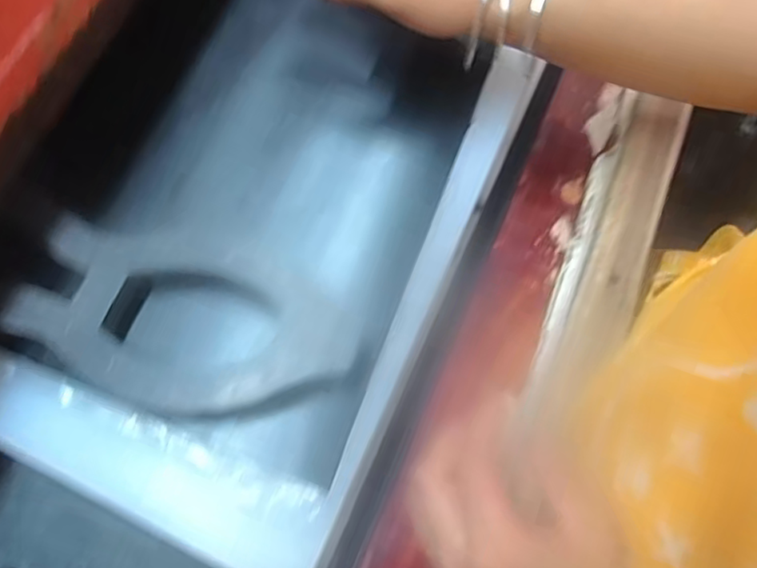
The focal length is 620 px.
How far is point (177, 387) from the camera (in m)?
0.308
